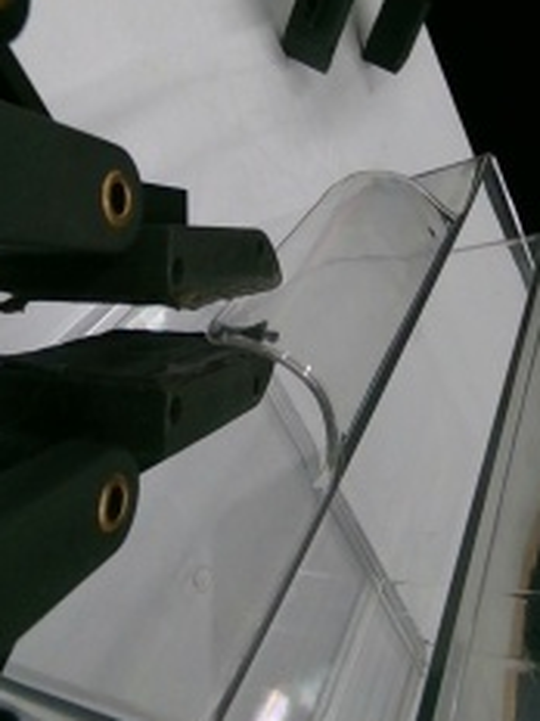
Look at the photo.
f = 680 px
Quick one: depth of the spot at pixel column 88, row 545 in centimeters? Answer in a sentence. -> Its depth is about 6.9 cm.
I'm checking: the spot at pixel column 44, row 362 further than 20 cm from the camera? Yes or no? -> no
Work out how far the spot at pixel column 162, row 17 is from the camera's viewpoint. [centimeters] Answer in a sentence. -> I'd say 22.8 cm.
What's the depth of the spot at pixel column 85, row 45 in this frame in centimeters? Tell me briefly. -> 19.9 cm, roughly.
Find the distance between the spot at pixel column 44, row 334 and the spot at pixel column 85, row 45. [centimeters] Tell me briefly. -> Estimated: 9.4 cm.
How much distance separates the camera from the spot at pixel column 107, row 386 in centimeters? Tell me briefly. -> 7.9 cm from the camera.
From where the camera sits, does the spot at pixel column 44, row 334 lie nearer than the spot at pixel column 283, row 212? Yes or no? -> yes
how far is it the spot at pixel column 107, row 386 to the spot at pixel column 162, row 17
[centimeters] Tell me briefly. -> Approximately 19.8 cm.
